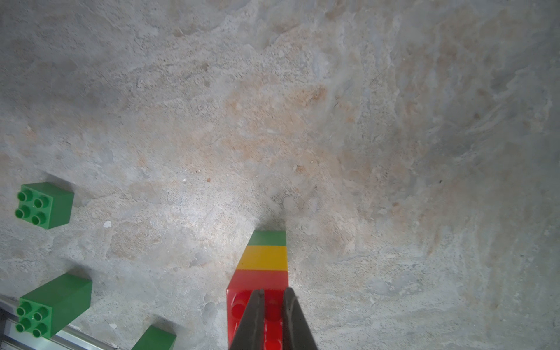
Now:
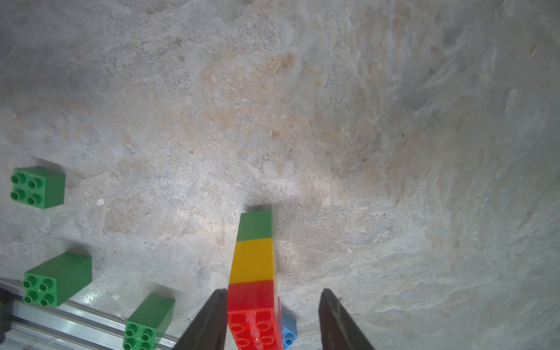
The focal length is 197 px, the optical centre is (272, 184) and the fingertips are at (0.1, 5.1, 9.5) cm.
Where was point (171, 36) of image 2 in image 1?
[198, 60]
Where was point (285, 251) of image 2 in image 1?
[301, 295]
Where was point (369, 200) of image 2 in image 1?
[398, 248]
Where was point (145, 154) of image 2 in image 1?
[159, 178]
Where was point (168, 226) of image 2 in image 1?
[176, 256]
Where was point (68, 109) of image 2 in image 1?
[84, 127]
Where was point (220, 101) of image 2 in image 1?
[244, 130]
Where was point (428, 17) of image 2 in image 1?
[477, 59]
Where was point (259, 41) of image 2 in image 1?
[290, 71]
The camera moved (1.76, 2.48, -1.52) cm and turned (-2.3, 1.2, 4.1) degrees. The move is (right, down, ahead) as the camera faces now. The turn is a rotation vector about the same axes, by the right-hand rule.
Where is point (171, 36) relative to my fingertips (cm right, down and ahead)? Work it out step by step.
Same point in image 1: (198, 60)
Lens distortion: small, but non-square pixels can throw off triangulation
Depth ≈ 18.7 cm
Right of the camera ≈ -9.5 cm
Down from the camera ≈ -13.1 cm
From the fingertips = (right, down, depth) - fingertips = (-9.5, -13.1, 18.7) - (0.1, 5.1, 9.5) = (-9.6, -18.2, 9.2) cm
Between the fingers? no
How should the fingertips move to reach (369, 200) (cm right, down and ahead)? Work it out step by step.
Same point in image 1: (398, 248)
Lens distortion: small, but non-square pixels can throw off triangulation
Depth ≈ 20.9 cm
Right of the camera = (x - centre x) * depth / focal length = (369 - 272) * 20.9 / 197 = 10.3 cm
Down from the camera = (y - centre y) * depth / focal length = (200 - 184) * 20.9 / 197 = 1.7 cm
From the fingertips = (right, down, depth) - fingertips = (10.3, 1.7, 20.9) - (0.1, 5.1, 9.5) = (10.2, -3.4, 11.4) cm
Between the fingers? no
